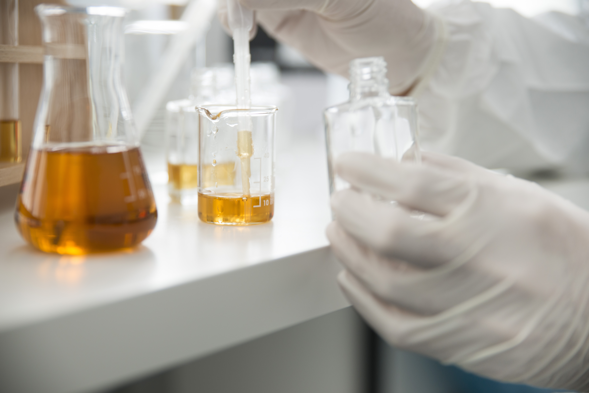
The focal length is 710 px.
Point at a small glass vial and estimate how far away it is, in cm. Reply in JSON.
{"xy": [370, 119], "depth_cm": 32.9}
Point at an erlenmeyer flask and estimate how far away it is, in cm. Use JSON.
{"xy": [83, 142], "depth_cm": 28.3}
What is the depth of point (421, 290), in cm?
28.7
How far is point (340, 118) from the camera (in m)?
0.325
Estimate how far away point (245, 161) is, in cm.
33.7
